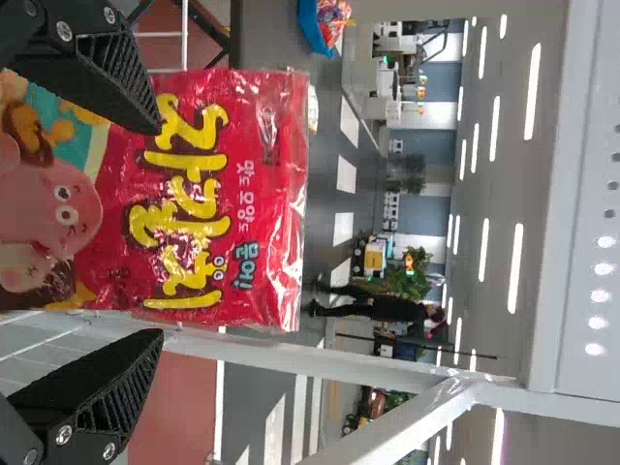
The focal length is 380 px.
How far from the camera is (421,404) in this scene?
0.200 metres

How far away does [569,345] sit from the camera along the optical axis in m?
0.219

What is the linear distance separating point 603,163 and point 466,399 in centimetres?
15.6

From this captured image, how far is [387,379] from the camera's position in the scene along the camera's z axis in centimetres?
25.3

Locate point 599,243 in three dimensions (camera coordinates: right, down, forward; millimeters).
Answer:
(161, 8, 214)

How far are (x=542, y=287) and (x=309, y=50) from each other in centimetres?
151.1

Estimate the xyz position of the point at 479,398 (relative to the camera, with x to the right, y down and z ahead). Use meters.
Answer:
(0.103, 0.105, 0.236)

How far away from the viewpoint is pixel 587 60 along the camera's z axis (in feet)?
0.691

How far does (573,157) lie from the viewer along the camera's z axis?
0.704 ft

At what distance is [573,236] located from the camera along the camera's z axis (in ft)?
0.710

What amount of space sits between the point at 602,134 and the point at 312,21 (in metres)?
1.340

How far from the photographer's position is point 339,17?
4.584ft

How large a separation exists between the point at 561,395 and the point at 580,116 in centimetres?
16.3

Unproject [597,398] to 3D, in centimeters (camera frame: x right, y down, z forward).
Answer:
(16.5, 9.9, 22.1)

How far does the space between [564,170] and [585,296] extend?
7.3cm

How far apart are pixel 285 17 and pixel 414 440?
133.1cm

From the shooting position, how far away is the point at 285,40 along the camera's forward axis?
1254 millimetres

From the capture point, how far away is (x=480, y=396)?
9.29 inches
